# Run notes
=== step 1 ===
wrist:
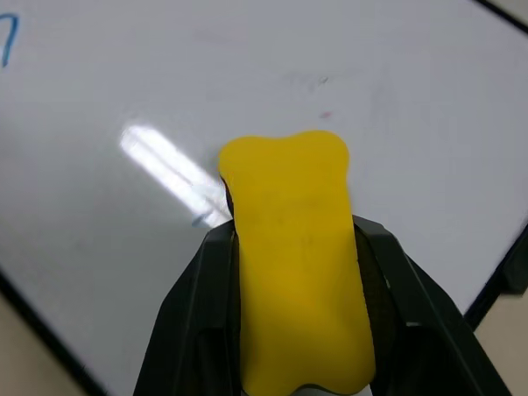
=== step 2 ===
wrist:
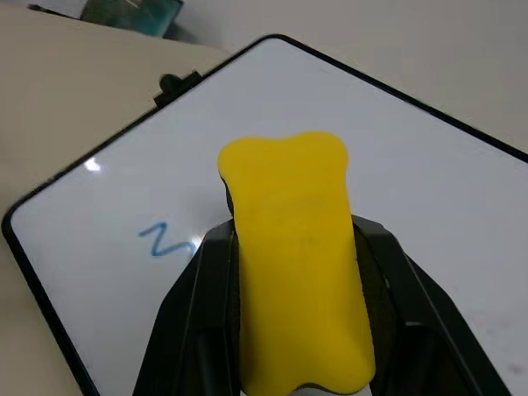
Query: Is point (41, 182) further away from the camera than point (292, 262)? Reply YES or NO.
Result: YES.
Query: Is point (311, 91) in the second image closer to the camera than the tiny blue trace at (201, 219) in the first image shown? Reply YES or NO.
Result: NO.
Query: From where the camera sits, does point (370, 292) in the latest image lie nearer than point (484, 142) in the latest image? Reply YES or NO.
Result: YES.
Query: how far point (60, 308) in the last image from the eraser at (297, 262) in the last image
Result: 11.7 cm.
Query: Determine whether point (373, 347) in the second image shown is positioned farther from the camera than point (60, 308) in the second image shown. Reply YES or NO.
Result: NO.
